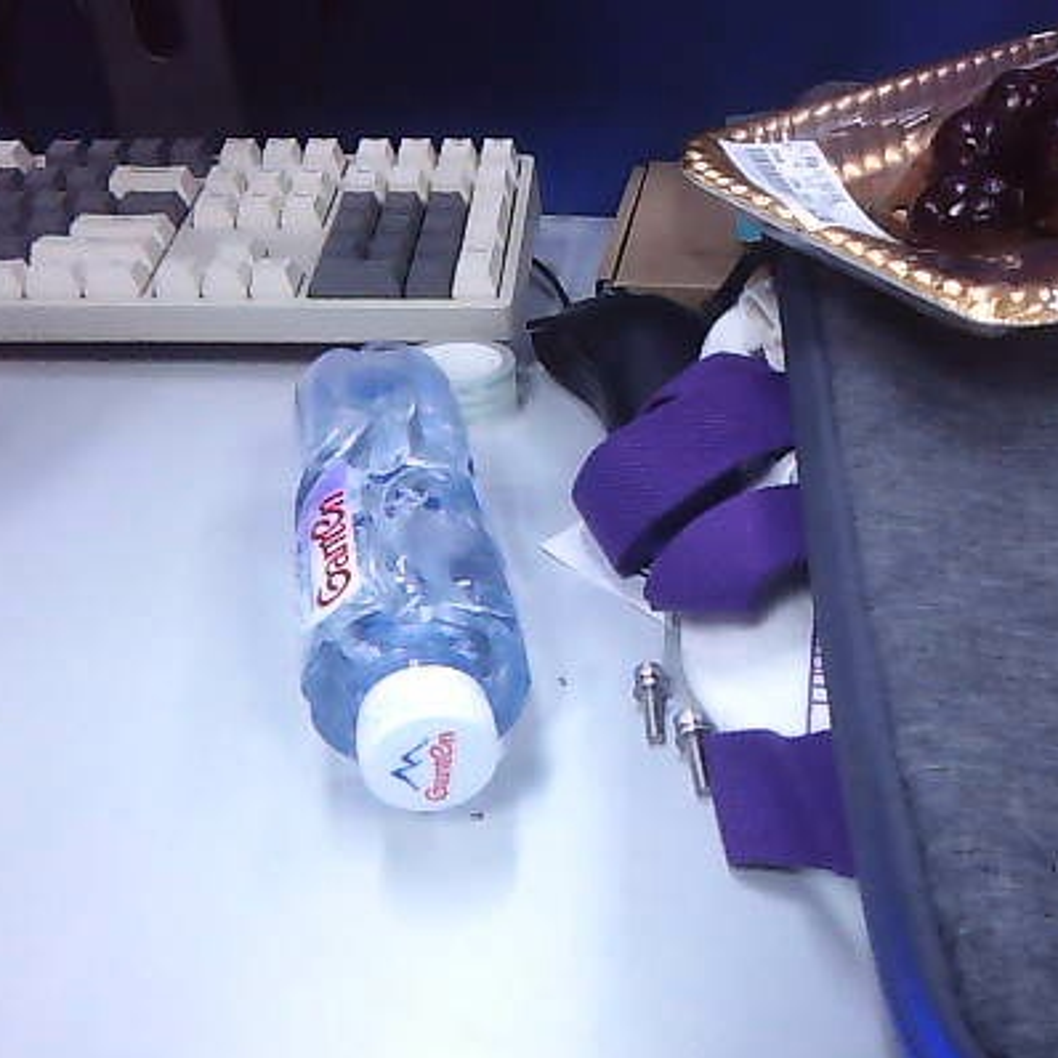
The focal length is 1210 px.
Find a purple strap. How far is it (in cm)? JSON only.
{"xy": [774, 782], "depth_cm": 28.0}
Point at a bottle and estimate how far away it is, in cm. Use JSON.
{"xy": [416, 679], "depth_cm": 26.6}
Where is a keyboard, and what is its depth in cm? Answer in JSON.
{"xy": [320, 240], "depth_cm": 52.0}
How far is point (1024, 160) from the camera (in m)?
0.354
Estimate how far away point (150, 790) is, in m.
0.308
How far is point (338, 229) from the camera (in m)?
0.518
